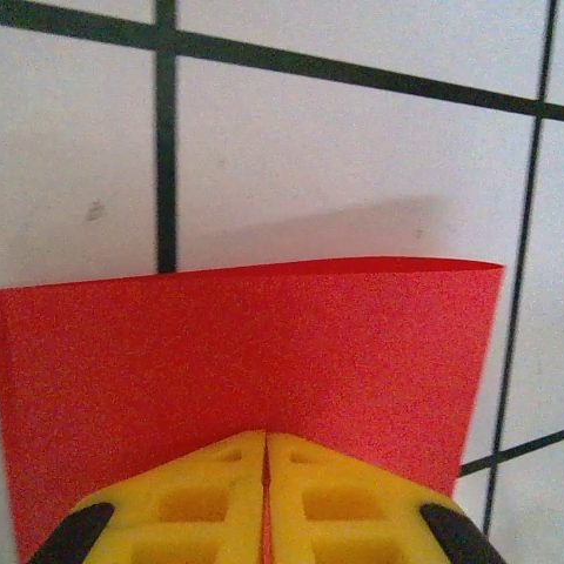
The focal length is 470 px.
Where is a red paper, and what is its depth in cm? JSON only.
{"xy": [353, 355], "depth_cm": 9.3}
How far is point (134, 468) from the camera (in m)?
0.083
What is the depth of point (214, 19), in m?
0.079
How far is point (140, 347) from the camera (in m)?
0.078
